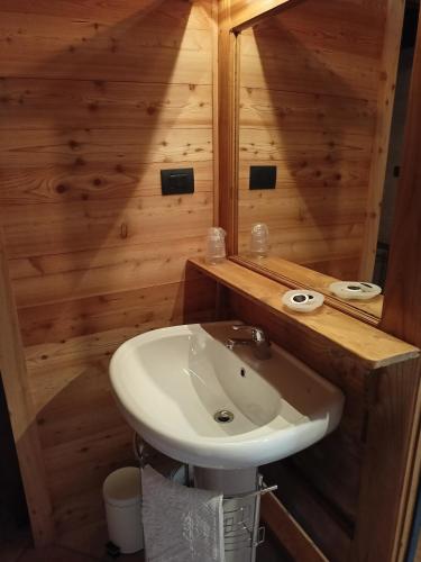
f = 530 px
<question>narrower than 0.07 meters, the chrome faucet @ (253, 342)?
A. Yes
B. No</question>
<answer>A</answer>
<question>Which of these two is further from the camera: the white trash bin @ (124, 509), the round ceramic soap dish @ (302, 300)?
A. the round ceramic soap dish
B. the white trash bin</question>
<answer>B</answer>
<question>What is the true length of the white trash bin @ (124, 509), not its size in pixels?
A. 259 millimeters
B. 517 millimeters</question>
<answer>A</answer>
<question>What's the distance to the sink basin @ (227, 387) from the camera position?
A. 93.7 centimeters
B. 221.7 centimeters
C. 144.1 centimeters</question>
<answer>C</answer>
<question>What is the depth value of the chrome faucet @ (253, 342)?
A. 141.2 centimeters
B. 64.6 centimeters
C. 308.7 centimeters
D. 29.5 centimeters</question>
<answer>A</answer>
